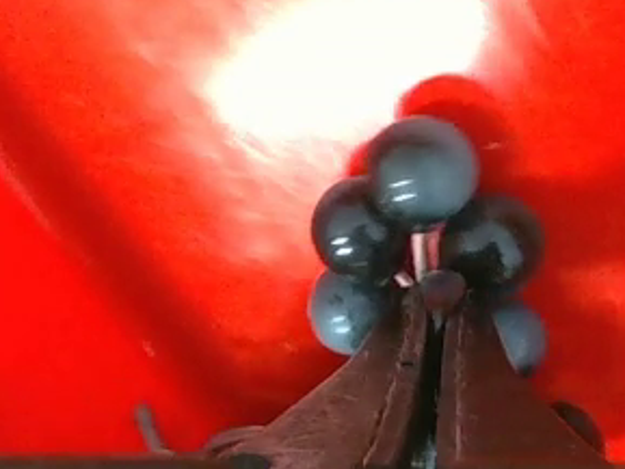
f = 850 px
Query: Checking: how far is the point at (366, 344) from my camera right now? A rough figure will do.
Result: The depth of the point at (366, 344) is 12 cm.
Query: What's the camera depth reading for the point at (167, 83)? A rough figure will do.
Result: Along the camera's viewing axis, the point at (167, 83) is 16 cm out.
Query: Determine whether the point at (7, 374) is positioned at a distance of less than 10 cm from the camera. Yes or no?
Result: No
Query: How far are the point at (167, 83) and the point at (474, 76) from each other? A rough figure will do.
Result: From the point at (167, 83) to the point at (474, 76) it is 6 cm.
Query: The point at (474, 76): more than 7 cm from the lens or not? Yes or no?
Result: Yes
